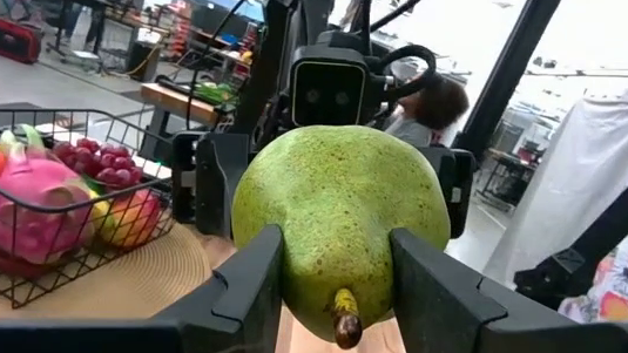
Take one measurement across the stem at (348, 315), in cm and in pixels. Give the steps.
Real span ≈ 1.3 cm
Edge pixels: (348, 289), (348, 348)
Span in the image = 348 - 289 = 59 px
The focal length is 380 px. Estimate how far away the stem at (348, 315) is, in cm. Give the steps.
Depth = focal length × real span / span in the image = 380 × 1.3 / 59 = 8.4 cm
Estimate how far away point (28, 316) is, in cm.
34.0
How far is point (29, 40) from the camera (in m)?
4.039
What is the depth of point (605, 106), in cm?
238.2
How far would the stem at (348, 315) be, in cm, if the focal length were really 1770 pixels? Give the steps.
Depth = focal length × real span / span in the image = 1770 × 1.3 / 59 = 39.0 cm
